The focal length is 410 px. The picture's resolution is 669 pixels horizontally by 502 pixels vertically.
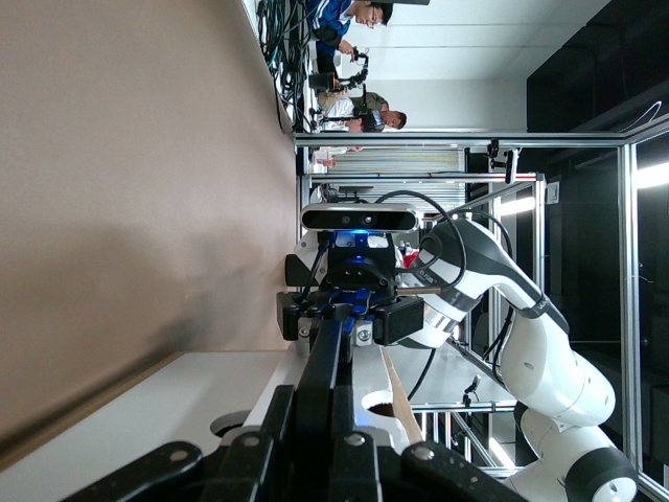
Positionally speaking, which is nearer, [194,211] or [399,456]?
[399,456]

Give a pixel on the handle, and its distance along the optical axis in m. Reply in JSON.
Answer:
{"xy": [321, 351], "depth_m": 0.175}

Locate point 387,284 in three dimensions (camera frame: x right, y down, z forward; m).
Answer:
(0.040, 0.024, 0.327)

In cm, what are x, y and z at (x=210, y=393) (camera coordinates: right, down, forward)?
(-9.1, 9.9, 28.9)

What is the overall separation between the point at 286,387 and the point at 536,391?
534 mm

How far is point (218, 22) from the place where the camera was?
0.56 metres

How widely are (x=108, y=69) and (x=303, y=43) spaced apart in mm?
969

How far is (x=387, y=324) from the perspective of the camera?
298 millimetres

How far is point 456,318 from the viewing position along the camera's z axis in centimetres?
55.8

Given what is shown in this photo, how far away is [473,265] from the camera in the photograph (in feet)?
1.76

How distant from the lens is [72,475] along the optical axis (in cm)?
18.7

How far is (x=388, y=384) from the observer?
234 mm

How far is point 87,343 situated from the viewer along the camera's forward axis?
0.893 ft

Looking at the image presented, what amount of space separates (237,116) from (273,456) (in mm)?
634

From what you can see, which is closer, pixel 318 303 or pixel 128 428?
pixel 128 428

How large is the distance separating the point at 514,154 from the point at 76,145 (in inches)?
52.79

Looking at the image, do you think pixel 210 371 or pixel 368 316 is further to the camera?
pixel 210 371

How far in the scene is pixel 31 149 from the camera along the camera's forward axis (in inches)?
8.75
